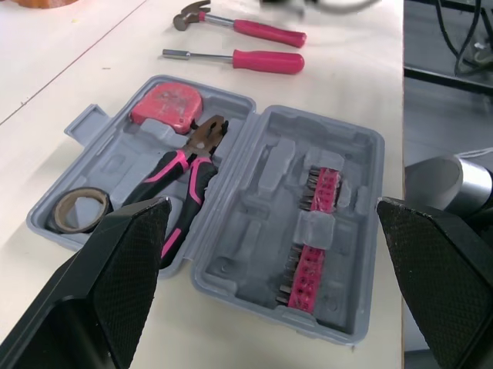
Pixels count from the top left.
Q: Let's figure out how wide the tape roll is.
[A] 27 mm
[B] 47 mm
A: B
Q: Which one is closer up, the hammer or the tape roll?
[A] the hammer
[B] the tape roll
A: B
